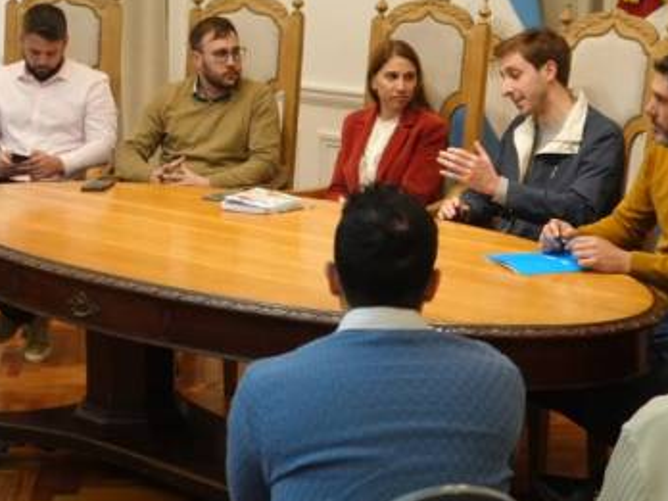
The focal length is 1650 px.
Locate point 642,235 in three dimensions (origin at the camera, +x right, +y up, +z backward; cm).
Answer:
(83, 4, -448)

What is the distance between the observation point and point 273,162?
221 inches

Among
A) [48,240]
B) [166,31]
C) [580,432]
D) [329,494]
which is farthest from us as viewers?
[166,31]

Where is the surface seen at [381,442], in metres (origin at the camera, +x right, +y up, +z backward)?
(0.07, -0.27, -2.34)

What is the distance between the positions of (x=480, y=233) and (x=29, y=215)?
1233 mm

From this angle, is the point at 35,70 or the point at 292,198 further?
the point at 35,70

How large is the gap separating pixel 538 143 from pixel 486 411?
2.62 meters

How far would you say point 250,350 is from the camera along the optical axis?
3.62 meters

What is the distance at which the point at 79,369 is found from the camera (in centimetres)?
548

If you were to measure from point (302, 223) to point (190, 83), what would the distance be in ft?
4.68

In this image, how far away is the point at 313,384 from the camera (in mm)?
2352

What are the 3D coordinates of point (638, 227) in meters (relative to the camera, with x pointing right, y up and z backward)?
(0.81, 0.06, -4.46)

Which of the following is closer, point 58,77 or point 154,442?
point 154,442

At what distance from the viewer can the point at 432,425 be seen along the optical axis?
236 centimetres

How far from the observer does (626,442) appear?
2373 mm

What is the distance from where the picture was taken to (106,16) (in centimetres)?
613

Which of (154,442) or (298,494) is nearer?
(298,494)

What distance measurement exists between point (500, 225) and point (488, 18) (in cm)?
80

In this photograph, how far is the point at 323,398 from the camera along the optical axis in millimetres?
2344

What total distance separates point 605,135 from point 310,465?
2.68 meters

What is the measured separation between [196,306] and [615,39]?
1945 mm

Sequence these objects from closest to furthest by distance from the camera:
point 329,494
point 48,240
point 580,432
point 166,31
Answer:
1. point 329,494
2. point 48,240
3. point 580,432
4. point 166,31

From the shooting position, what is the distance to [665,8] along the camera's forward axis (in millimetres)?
5656
